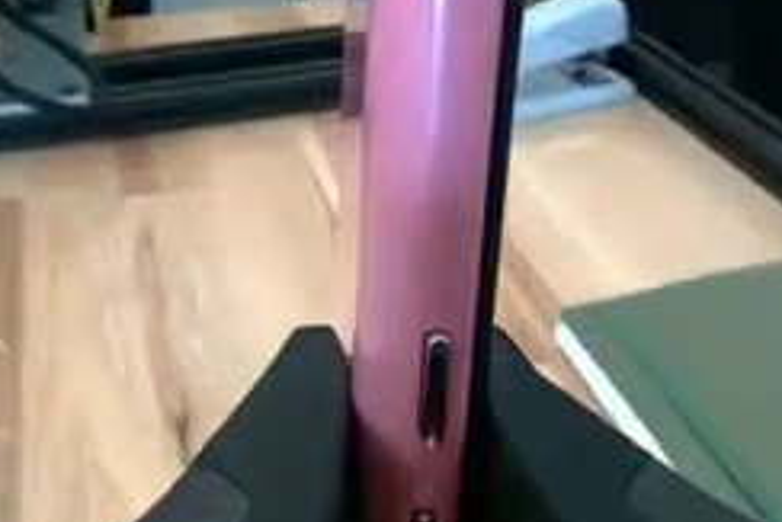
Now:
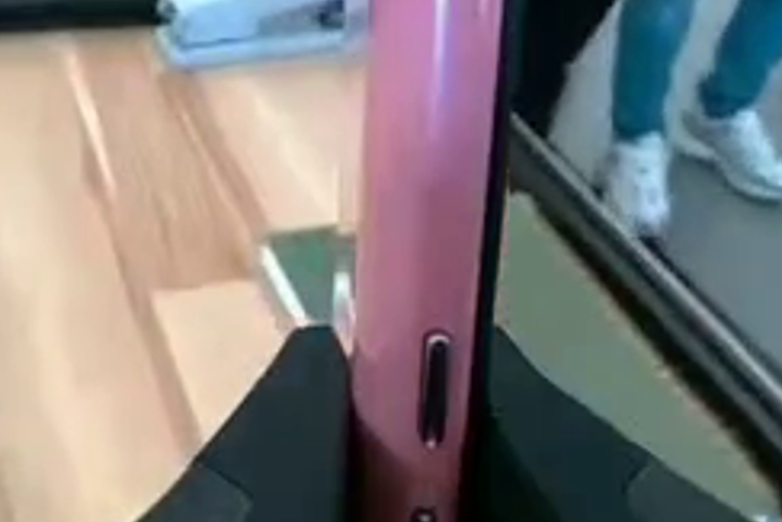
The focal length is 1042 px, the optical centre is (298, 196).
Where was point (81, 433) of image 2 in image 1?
out of view
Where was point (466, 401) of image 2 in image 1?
on the gripper
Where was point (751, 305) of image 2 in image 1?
out of view
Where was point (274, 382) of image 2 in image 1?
on the gripper
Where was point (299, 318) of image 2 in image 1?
[610, 402]
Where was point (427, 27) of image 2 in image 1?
moved
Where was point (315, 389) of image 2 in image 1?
on the gripper
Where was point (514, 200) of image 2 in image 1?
out of view
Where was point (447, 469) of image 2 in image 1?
on the gripper
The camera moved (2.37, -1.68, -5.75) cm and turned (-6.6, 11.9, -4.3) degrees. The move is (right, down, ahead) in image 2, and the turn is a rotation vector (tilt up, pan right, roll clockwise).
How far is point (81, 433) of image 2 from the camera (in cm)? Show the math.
In image 1: out of view, so can't triangulate
Depth ≈ 34.9 cm
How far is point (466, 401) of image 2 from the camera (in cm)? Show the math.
In image 1: it moves with the camera, so can't triangulate
Depth ≈ 8.1 cm
